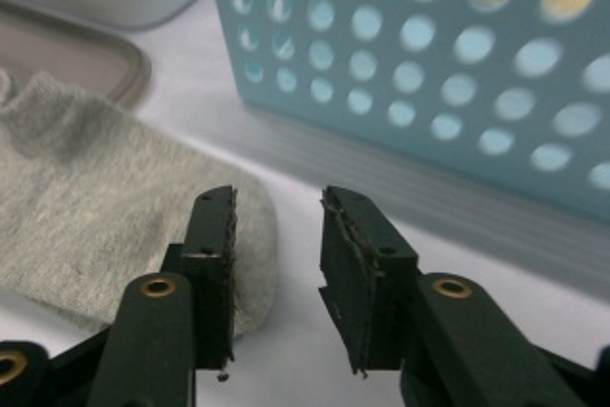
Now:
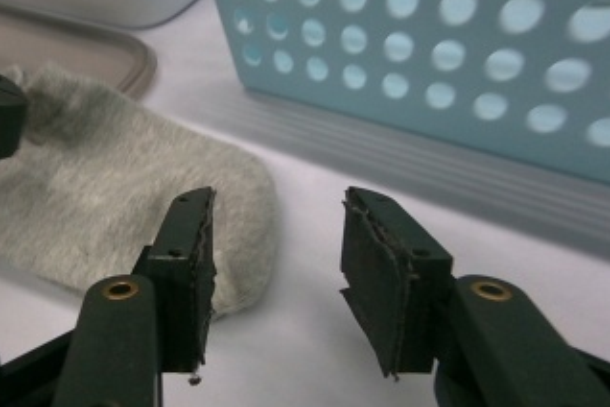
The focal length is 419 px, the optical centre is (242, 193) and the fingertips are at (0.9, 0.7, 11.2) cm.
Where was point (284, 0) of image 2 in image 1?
[293, 22]
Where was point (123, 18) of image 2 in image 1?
[117, 17]
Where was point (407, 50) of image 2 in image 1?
[417, 81]
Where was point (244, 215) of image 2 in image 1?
[253, 232]
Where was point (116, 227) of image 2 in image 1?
[111, 245]
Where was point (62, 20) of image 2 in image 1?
[50, 14]
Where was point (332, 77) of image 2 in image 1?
[337, 100]
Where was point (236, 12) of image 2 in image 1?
[240, 27]
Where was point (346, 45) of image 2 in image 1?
[353, 70]
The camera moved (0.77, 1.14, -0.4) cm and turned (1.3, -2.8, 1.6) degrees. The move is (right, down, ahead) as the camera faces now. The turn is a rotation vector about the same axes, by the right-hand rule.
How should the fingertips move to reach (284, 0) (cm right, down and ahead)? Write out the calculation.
In image 1: (293, 22)
Lens distortion: small
With the camera's turn undone = (293, 22) rotated by (-1.3, 2.8, -1.6) degrees = (309, 30)
Disparity in y = 30 − 0 = 30 px
Pixels from centre = 30 − 193 = -163 px
Depth = (focal length × move down − pixels from centre × move ahead) / disparity = (419 × 1.14 − (-163) × (-0.4)) / 30 = (477.66 − 65.2) / 30 = 412.46 / 30 = 13.7 cm
Right of the camera = (x − centre x) × depth / focal length = (284 − 242) × 13.7 / 419 = 1.4 cm
Down from the camera = (y − centre y) × depth / focal length = (0 − 193) × 13.7 / 419 = -6.3 cm
Offset = (right, down, depth) − fingertips = (1.4, -6.3, 13.7) − (0.9, 0.7, 11.2) = (0.5, -7.0, 2.5) cm
Between the fingers? no
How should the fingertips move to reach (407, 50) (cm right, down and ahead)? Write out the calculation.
In image 1: (417, 81)
Lens distortion: small
With the camera's turn undone = (417, 81) rotated by (-1.3, 2.8, -1.6) degrees = (437, 84)
Disparity in y = 84 − 50 = 34 px
Pixels from centre = 84 − 193 = -109 px
Depth = (focal length × move down − pixels from centre × move ahead) / disparity = (419 × 1.14 − (-109) × (-0.4)) / 34 = (477.66 − 43.6) / 34 = 434.06 / 34 = 12.8 cm
Right of the camera = (x − centre x) × depth / focal length = (407 − 242) × 12.8 / 419 = 5.0 cm
Down from the camera = (y − centre y) × depth / focal length = (50 − 193) × 12.8 / 419 = -4.4 cm
Offset = (right, down, depth) − fingertips = (5.0, -4.4, 12.8) − (0.9, 0.7, 11.2) = (4.1, -5.1, 1.6) cm
Between the fingers? no
